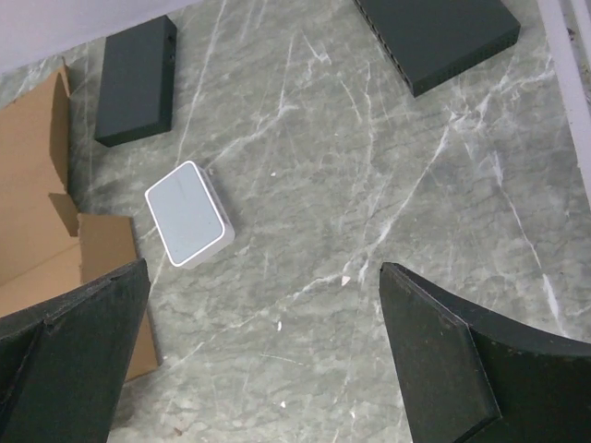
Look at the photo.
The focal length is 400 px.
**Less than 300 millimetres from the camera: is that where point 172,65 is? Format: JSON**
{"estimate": false}

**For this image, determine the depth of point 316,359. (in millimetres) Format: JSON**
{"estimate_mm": 355}

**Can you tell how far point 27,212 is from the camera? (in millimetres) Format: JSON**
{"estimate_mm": 495}

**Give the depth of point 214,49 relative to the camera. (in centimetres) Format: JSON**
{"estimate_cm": 49.6}

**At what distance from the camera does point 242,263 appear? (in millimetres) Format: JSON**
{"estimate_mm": 404}

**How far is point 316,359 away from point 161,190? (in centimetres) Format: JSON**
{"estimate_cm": 24.2}

